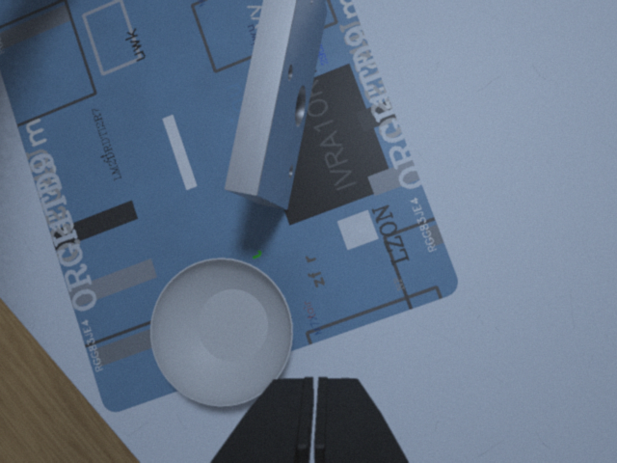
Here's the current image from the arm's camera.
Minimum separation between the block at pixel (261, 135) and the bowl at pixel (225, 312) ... 2 inches
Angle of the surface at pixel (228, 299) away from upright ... 90°
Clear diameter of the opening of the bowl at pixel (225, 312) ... 5 inches
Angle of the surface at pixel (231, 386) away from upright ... 45°
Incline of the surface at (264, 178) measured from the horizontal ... 89°
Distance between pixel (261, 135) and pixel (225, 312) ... 7 inches
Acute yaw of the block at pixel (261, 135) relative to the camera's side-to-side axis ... 79°
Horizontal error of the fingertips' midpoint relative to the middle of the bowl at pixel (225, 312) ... 5 inches
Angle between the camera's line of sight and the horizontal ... 81°
